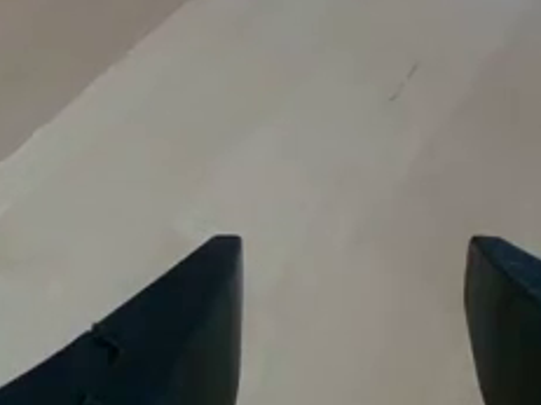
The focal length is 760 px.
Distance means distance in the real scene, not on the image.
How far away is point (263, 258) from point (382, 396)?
0.161 ft

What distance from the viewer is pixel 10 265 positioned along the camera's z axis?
19.8cm

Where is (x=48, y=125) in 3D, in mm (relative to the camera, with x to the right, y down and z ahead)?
(-65, -23, 219)

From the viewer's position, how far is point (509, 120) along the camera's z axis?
0.866 feet

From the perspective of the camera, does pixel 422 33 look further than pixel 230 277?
Yes

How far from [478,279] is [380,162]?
0.148m

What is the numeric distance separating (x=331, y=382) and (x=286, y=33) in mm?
118

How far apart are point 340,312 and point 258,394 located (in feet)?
0.109

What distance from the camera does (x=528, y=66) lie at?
0.911 feet

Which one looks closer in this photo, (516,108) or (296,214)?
(296,214)

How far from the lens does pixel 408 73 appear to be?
262 mm

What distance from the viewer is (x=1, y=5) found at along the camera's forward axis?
0.234 meters

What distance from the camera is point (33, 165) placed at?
0.697 ft

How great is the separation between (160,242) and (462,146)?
107 mm

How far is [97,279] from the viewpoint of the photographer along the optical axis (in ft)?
0.663

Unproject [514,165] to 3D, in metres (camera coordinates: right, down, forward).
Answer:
(0.081, -0.013, 0.255)

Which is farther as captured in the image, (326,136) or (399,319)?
(326,136)

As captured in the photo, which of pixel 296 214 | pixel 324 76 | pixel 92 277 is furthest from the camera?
pixel 324 76

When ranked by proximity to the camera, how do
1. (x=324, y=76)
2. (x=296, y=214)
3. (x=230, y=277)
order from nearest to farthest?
(x=230, y=277)
(x=296, y=214)
(x=324, y=76)

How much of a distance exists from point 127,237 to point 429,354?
0.090 m

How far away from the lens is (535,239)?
24.3 cm

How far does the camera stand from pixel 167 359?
70mm

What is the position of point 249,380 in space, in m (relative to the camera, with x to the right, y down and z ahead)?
(-0.006, 0.046, 0.200)
